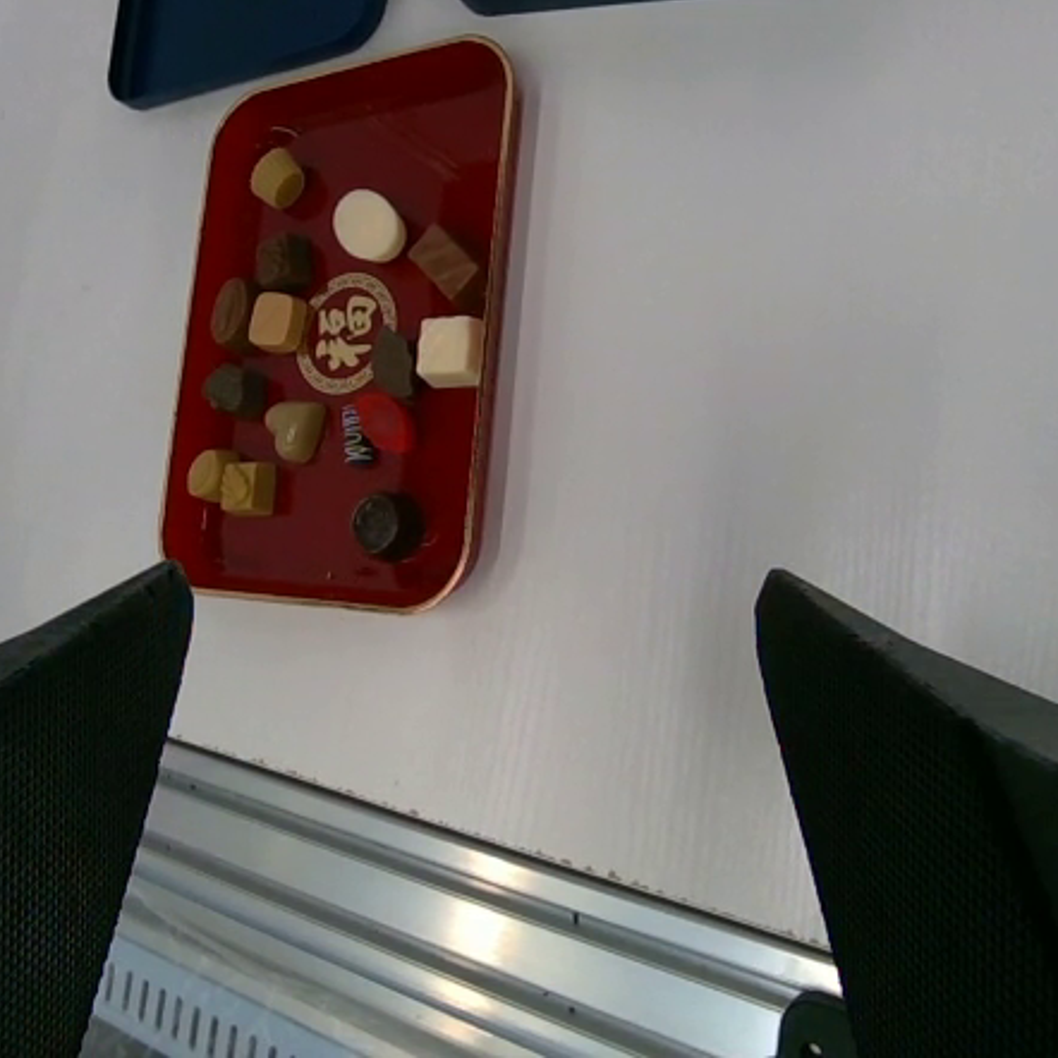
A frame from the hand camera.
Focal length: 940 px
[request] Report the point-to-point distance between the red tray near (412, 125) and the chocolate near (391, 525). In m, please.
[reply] Approximately 0.182 m.
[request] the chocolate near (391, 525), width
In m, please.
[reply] Approximately 0.028 m.
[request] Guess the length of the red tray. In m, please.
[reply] Approximately 0.238 m.
